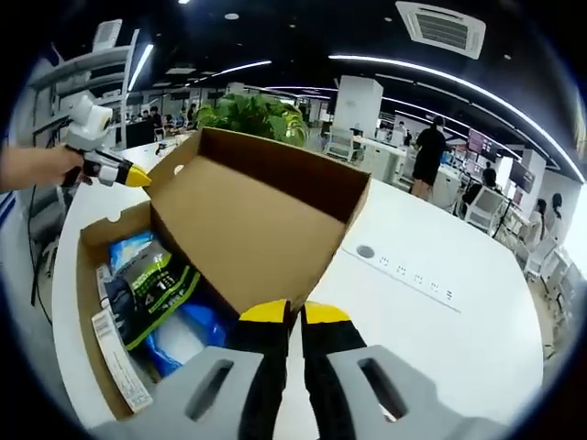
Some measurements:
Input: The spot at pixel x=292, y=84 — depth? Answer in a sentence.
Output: The spot at pixel x=292, y=84 sits about 5.16 m away.
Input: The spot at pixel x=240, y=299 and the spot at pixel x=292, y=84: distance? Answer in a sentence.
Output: They're about 6.60 m apart.
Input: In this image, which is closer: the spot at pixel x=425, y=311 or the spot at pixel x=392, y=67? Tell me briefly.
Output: Looks like the spot at pixel x=425, y=311.
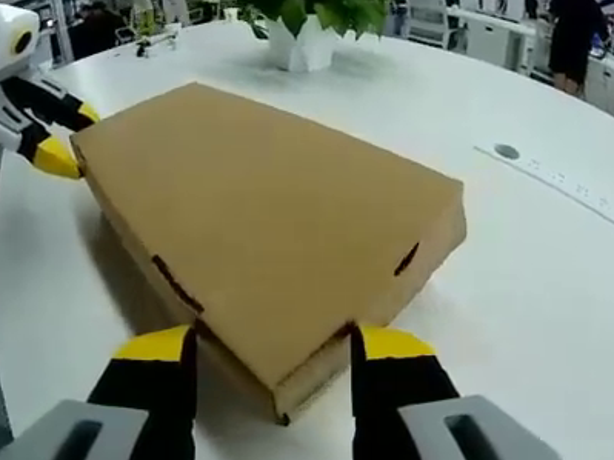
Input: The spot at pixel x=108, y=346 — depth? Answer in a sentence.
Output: The spot at pixel x=108, y=346 sits about 0.19 m away.
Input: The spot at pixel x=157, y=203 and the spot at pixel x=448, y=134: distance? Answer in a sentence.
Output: They're about 0.40 m apart.
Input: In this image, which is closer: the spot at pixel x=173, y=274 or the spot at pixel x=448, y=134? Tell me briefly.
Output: Looks like the spot at pixel x=173, y=274.
